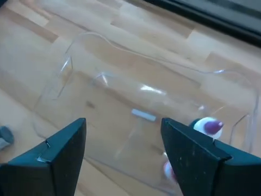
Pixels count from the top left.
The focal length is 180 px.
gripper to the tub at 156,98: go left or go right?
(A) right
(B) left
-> A
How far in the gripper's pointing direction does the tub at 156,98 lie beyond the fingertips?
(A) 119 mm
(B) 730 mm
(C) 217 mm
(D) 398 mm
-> C
